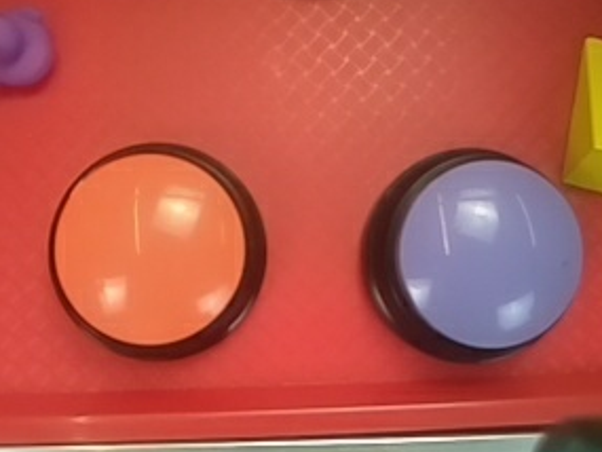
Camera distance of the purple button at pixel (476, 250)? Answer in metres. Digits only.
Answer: 0.261
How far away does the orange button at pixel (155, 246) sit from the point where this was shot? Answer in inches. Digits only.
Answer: 9.8
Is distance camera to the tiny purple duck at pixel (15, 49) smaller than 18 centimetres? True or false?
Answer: False.
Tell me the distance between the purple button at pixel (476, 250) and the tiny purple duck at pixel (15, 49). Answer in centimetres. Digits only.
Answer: 19.4
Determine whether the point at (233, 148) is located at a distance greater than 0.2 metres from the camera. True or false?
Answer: True.
